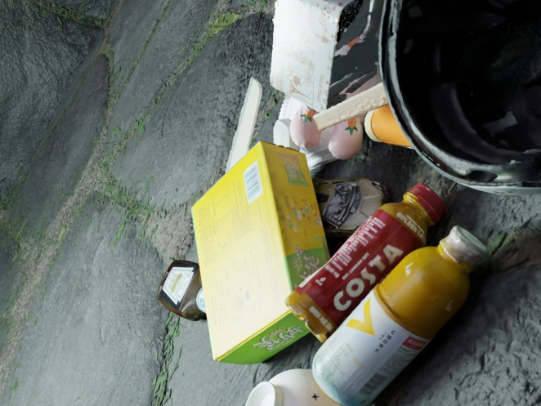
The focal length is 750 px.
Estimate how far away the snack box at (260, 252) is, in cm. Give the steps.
Opposite edges: (255, 144), (285, 348)
Actual size ~ 23.6 cm
Apparent size = sqrt((285 - 255)**2 + (348 - 144)**2) = 206 px
Distance from the camera = focal length * actual size / apparent size = 750 * 23.6 / 206 = 85.9 cm
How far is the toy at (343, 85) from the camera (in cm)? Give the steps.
Opposite edges: (350, 30), (310, 167)
Actual size ~ 16.7 cm
Apparent size = sqrt((350 - 310)**2 + (167 - 30)**2) = 143 px
Distance from the camera = focal length * actual size / apparent size = 750 * 16.7 / 143 = 87.6 cm
